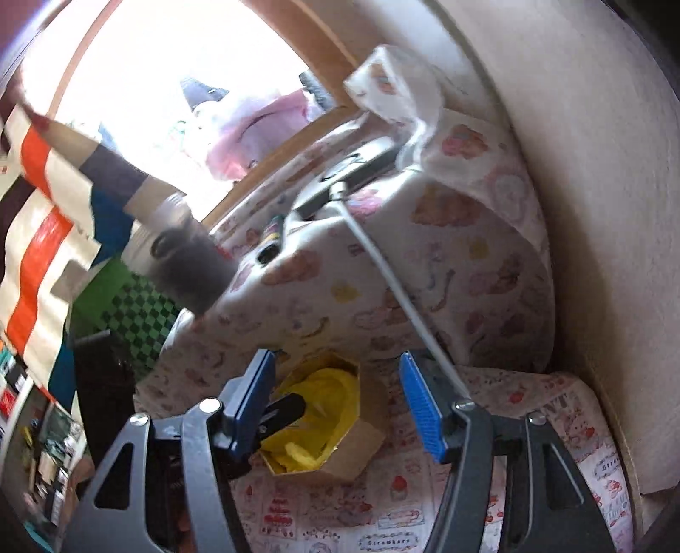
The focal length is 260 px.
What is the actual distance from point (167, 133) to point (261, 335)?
0.70 meters

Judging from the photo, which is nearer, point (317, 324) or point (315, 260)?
point (315, 260)

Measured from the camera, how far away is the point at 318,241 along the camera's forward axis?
0.17 metres

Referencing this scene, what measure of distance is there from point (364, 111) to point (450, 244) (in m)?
0.17

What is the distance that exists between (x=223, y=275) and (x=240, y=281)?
0.113 ft

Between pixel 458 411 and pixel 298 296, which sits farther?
pixel 298 296

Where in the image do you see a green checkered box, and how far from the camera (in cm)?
(136, 306), 26.3 cm

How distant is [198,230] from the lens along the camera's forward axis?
0.22 meters

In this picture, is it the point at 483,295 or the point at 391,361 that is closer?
the point at 483,295

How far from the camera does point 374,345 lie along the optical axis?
23.1 cm

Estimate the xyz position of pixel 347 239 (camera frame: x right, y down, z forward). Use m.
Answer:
(0.006, -0.031, 0.167)

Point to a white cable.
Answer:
(400, 289)

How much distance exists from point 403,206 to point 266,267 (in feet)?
0.36

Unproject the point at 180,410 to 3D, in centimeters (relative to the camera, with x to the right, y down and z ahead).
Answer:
(-27.2, 21.3, 35.2)

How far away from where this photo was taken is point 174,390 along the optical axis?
31.0 cm

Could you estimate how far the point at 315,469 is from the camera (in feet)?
0.47

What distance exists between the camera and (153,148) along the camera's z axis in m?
0.54

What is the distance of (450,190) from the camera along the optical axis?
13.9 cm

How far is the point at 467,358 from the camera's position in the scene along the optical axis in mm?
201
